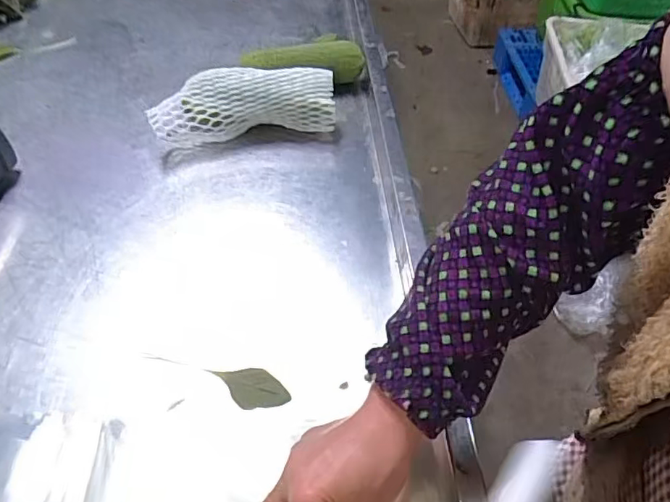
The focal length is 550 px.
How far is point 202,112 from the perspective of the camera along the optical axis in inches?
26.73

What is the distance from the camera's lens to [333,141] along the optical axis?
0.72 meters

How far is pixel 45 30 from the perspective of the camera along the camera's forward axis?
92.7 cm

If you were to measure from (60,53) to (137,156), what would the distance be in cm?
27.0

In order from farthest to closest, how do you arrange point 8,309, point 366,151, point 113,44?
point 113,44 → point 366,151 → point 8,309

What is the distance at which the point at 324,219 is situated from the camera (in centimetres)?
61.8

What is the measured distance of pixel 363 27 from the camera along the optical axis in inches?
33.89

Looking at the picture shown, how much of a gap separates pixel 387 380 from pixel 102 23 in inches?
31.85

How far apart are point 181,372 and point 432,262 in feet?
0.80

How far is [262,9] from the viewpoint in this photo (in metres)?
0.95

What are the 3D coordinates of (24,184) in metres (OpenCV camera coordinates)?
(-0.345, -0.075, 0.664)

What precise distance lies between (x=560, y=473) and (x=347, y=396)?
25.1cm

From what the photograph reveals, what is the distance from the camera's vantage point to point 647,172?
0.927ft

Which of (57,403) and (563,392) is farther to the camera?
(563,392)

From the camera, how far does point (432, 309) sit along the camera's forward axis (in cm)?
36.4

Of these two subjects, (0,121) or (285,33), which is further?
(285,33)

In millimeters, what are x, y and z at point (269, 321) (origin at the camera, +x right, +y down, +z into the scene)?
(-59, 66, 530)

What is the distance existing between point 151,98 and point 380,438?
578 millimetres

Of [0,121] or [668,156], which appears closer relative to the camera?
[668,156]

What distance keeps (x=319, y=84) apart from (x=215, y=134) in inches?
5.50

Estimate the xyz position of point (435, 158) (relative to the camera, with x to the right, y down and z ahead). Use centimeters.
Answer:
(35.0, -31.7, 187.6)

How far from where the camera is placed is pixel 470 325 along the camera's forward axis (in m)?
0.36

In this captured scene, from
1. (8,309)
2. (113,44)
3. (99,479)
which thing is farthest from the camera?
(113,44)
